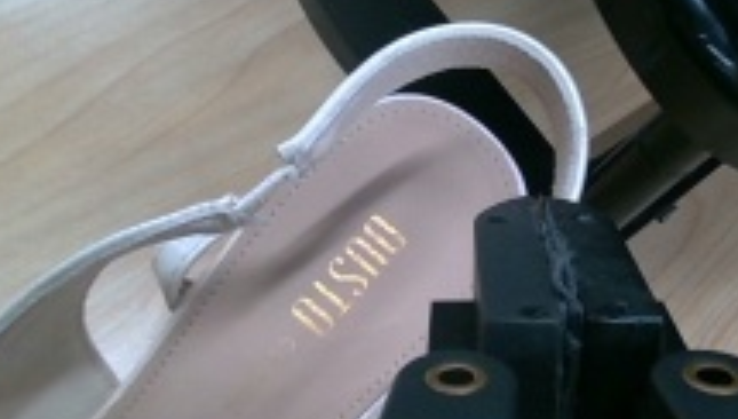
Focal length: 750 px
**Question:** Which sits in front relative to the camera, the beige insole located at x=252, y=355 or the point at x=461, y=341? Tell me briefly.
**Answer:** Pretty sure it's the point at x=461, y=341.

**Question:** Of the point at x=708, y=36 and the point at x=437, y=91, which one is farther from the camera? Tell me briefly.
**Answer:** The point at x=437, y=91 is the more distant one.

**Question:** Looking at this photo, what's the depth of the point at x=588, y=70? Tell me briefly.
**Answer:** Its depth is about 0.281m.

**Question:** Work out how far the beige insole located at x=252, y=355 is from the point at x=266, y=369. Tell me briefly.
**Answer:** Roughly 0.004m.

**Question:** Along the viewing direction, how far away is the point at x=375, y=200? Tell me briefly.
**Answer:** Estimated at 0.165m.

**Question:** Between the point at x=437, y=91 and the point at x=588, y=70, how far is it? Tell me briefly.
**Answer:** Roughly 0.073m in a straight line.

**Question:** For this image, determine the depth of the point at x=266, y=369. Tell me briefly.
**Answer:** Roughly 0.171m from the viewpoint.

